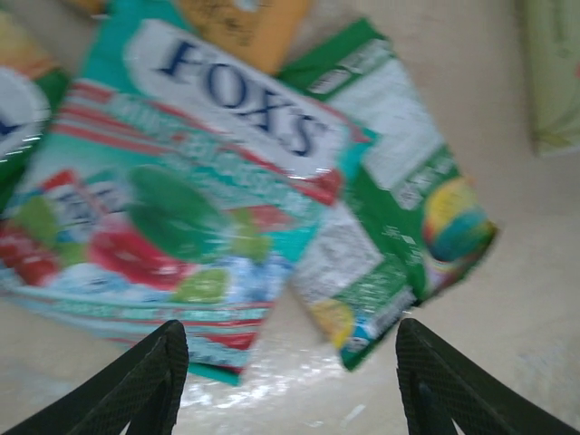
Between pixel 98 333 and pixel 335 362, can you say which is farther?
pixel 335 362

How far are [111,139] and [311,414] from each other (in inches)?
7.47

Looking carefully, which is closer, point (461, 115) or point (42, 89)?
point (42, 89)

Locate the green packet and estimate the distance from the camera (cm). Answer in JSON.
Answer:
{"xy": [399, 199], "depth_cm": 19.4}

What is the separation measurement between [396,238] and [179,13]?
0.156 m

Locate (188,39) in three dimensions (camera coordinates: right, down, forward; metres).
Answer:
(-0.041, -0.073, 0.147)

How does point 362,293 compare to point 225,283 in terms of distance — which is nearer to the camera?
point 225,283

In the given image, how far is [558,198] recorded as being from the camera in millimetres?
297

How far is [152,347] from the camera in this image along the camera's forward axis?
7.6 centimetres

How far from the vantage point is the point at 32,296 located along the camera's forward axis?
0.480ft

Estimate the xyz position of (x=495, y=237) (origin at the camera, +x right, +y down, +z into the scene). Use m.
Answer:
(0.132, 0.014, 0.221)

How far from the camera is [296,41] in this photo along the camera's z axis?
210mm

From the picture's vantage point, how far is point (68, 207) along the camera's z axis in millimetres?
143

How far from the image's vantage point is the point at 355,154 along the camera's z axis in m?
0.174

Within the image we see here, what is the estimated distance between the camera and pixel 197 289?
15.5cm

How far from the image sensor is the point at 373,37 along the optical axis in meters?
0.203

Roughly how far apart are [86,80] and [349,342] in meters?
0.184

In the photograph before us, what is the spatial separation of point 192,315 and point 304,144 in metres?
0.092
